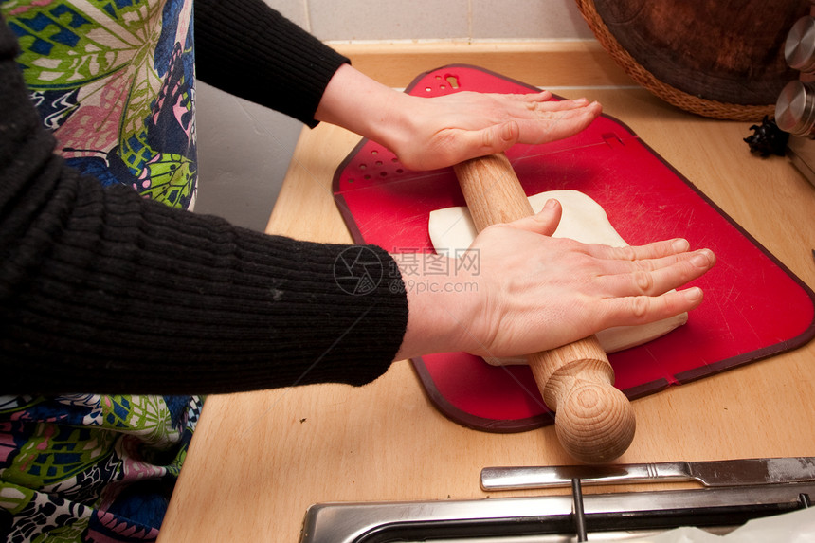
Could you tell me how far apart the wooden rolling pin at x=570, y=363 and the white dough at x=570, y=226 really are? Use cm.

16.4 centimetres

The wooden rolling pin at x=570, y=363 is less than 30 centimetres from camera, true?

Nope

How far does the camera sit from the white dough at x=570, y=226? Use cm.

65.6 centimetres

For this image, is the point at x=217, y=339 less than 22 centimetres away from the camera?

Nope

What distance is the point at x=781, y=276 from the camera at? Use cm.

63.7 centimetres

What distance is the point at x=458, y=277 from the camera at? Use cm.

55.1 centimetres

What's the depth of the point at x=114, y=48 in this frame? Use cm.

53.2 centimetres

